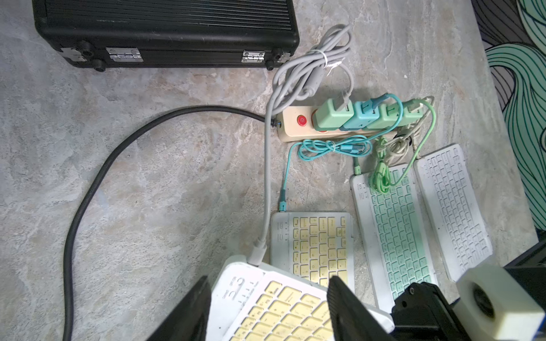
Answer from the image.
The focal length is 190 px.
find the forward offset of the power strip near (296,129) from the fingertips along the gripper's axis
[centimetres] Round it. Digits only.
23

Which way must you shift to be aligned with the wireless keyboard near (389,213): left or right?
right

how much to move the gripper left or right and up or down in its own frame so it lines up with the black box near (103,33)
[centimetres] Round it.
left by 18, then up by 12

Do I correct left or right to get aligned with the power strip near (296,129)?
right

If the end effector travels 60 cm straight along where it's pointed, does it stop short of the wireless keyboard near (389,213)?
no

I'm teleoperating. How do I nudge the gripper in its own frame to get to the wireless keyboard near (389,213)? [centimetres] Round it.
right by 23, then down by 14, then forward by 23

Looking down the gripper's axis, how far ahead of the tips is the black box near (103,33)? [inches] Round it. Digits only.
7

